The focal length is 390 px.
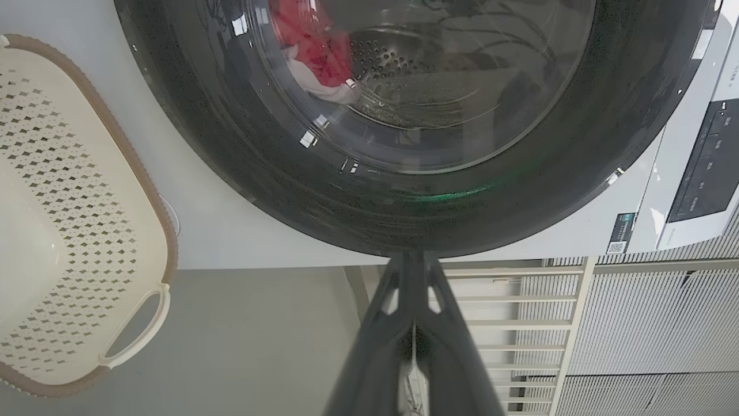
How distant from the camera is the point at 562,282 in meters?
1.667

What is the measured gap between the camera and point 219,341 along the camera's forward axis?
854mm

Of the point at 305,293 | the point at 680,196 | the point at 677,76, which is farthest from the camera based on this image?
the point at 305,293

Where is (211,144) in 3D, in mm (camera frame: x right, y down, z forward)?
(-160, -64, 416)

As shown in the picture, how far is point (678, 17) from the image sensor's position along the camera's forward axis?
0.276 m

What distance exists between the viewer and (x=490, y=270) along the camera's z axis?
168.4 cm

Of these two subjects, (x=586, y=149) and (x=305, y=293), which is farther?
(x=305, y=293)

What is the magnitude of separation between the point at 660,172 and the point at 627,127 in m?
0.122

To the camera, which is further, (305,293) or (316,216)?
(305,293)

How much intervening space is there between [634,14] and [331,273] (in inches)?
57.65

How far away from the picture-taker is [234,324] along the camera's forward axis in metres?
0.920

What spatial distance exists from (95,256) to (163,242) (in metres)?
0.094

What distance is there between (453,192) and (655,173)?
0.238 metres

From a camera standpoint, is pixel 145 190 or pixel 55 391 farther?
pixel 145 190

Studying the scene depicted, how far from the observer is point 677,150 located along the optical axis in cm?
38.7

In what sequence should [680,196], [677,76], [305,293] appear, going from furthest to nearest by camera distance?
[305,293], [680,196], [677,76]

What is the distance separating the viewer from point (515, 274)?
1701 mm

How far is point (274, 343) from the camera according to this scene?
1.089 m

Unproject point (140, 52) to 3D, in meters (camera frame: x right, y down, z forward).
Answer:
(-0.207, -0.141, 0.374)

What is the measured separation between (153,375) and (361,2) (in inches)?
26.20

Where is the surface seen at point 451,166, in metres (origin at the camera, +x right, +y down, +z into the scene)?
(0.094, -0.046, 0.429)

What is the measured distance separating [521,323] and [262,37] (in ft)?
5.873

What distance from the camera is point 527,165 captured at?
1.297 feet
